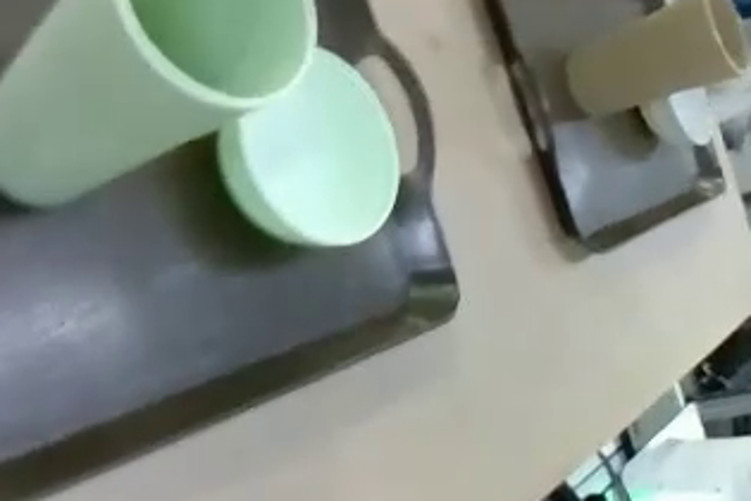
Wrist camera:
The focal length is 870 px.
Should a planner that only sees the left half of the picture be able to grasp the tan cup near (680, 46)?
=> no
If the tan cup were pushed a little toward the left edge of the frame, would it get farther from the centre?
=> no
